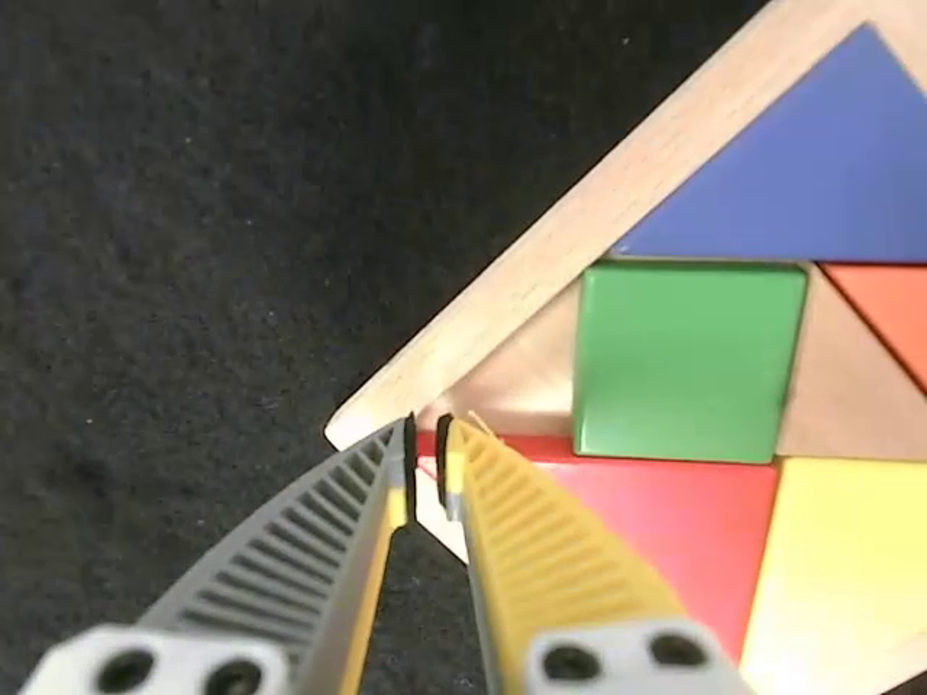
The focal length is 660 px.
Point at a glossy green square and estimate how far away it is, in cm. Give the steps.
Position in the image: (688, 356)
Opposite edges: (574, 354), (791, 365)
Apparent size = √((791 - 574)² + (365 - 354)²) = 217 px
Real size ≈ 3.8 cm
Depth = focal length · real size / apparent size = 660 · 3.8 / 217 = 11.6 cm
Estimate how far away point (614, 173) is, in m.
0.111
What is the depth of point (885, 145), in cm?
10.5
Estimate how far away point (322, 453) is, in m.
0.137
